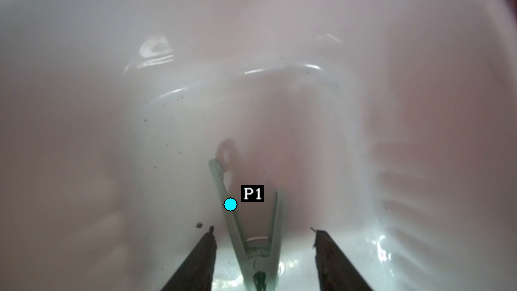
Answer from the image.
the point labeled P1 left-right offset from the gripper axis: Left 0.019 m.
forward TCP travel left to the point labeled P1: 0.016 m.
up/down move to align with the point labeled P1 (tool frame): Up 0.008 m.
